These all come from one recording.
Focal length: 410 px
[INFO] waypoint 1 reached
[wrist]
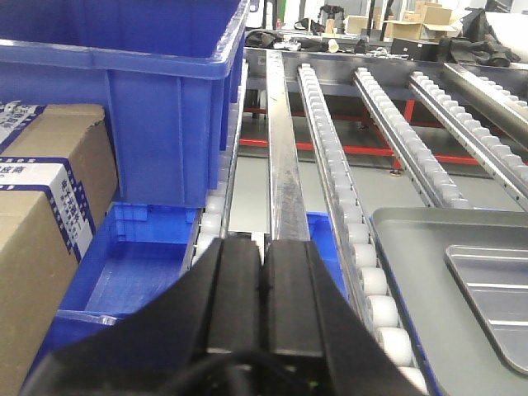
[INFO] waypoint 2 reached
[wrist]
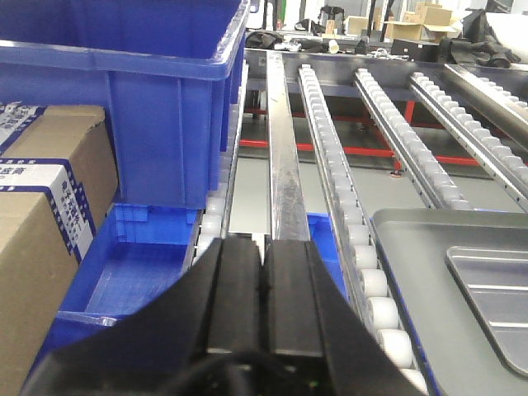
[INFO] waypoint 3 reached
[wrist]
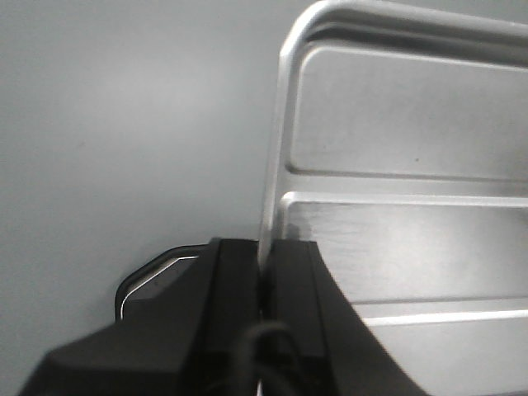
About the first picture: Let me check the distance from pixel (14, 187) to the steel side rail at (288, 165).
about 0.374 meters
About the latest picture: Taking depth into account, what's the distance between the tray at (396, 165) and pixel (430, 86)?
about 0.031 meters
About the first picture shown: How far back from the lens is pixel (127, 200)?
about 0.451 meters
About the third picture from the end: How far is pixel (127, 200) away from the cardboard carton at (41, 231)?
about 0.169 meters
